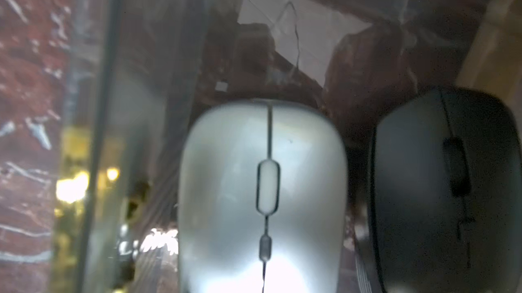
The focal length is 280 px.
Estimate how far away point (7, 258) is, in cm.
10.3
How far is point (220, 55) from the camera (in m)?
0.096
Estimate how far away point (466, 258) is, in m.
0.099
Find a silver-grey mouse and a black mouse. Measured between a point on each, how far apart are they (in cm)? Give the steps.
Silver-grey mouse: pixel (263, 162), depth ~ 8.9 cm
Black mouse: pixel (441, 193), depth ~ 9.6 cm
Difference across the image ~ 6.2 cm
Depth difference = 9.6 - 8.9 = 0.7 cm
Straight-line distance = sqrt(difference across the image**2 + depth difference**2) = sqrt(6.2**2 + 0.7**2) = 6.2 cm
